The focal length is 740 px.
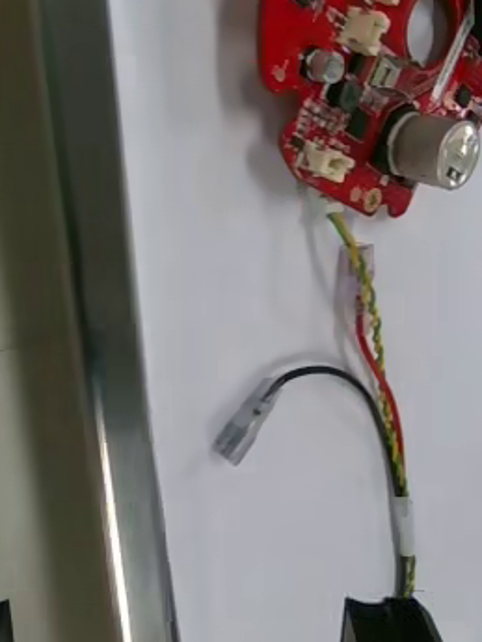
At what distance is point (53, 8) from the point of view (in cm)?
12.2

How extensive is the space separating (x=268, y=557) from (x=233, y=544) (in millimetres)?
14

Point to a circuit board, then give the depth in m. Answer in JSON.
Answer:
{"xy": [401, 4], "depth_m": 0.173}

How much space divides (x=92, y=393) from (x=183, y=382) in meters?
0.030

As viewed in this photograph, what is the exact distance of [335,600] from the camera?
0.760ft

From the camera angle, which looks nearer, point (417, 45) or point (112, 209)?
point (112, 209)

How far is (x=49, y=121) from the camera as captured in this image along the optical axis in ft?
0.431

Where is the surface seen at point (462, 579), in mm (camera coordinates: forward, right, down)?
(266, 76, 88)

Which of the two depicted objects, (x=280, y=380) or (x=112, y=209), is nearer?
(x=112, y=209)

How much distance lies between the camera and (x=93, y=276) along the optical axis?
0.465ft

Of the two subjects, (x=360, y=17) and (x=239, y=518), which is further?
(x=239, y=518)

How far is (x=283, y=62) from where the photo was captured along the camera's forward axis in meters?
0.158

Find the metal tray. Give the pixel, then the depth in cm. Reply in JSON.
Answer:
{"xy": [79, 133], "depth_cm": 13.2}

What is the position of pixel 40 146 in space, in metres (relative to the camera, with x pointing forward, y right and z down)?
(0.137, -0.039, -0.034)

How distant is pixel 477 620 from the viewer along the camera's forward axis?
281 mm

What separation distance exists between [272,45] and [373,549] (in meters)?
0.155

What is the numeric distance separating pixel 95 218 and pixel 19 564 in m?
0.082

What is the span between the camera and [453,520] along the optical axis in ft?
0.829

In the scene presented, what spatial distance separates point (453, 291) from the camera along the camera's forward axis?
0.722ft
